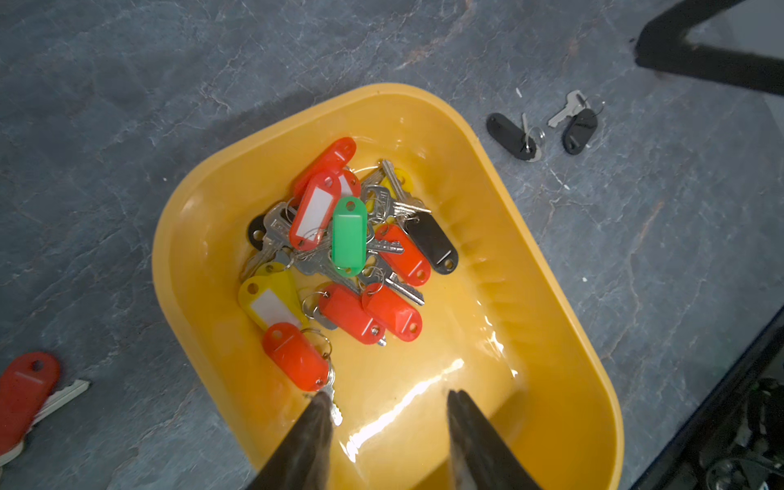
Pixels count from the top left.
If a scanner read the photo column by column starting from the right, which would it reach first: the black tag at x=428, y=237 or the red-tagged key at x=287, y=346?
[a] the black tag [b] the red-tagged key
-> [a] the black tag
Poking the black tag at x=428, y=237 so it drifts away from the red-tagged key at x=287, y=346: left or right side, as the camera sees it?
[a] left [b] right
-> [a] left
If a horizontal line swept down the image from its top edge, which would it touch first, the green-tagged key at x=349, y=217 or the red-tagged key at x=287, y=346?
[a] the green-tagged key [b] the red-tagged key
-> [a] the green-tagged key
